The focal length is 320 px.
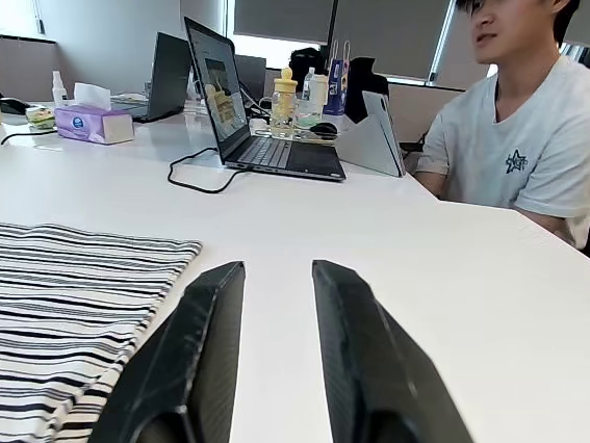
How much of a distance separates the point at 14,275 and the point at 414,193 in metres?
0.663

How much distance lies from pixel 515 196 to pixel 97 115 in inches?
36.42

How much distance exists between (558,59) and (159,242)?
2.858ft

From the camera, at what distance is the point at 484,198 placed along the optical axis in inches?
31.08

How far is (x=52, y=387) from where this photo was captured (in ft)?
0.569

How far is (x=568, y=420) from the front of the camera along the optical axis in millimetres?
210

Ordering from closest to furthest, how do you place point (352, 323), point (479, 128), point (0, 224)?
1. point (352, 323)
2. point (0, 224)
3. point (479, 128)

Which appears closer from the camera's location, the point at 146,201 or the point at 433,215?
the point at 146,201

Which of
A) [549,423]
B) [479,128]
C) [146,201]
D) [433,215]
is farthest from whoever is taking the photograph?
[479,128]

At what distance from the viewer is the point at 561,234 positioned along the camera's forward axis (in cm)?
67.4

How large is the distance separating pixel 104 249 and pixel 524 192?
0.808 meters

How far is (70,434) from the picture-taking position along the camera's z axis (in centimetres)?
15.2

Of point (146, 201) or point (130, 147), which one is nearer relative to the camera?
point (146, 201)

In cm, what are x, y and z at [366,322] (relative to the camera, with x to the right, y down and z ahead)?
(1.5, 2.1, 6.4)

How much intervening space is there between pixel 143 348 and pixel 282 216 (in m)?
0.397

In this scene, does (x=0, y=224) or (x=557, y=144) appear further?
(x=557, y=144)

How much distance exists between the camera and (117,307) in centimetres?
24.1

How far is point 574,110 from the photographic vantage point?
2.119ft

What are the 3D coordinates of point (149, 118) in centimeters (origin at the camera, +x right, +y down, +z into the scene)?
(-43.3, -30.5, 95.3)

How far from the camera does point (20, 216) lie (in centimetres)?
35.0

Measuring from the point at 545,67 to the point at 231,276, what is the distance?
2.937ft

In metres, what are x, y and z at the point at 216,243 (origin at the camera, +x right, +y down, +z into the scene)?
(-0.090, 0.026, 0.358)

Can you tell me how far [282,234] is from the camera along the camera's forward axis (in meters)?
0.402
